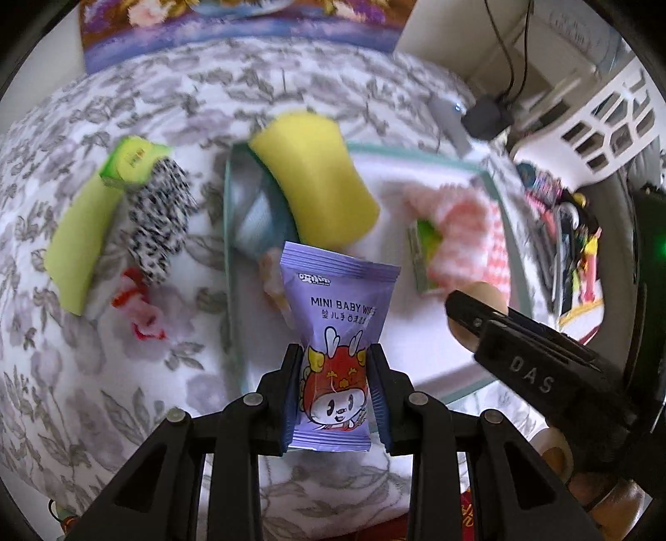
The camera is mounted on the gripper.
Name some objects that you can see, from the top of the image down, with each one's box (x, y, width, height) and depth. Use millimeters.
- black power adapter: [461, 95, 53, 46]; 223 mm
- yellow sponge: [249, 112, 131, 138]; 141 mm
- white tray: [227, 143, 305, 260]; 208 mm
- leopard print scrunchie: [127, 158, 70, 125]; 138 mm
- pink checkered cloth: [405, 184, 106, 121]; 173 mm
- green small box: [408, 219, 34, 75]; 203 mm

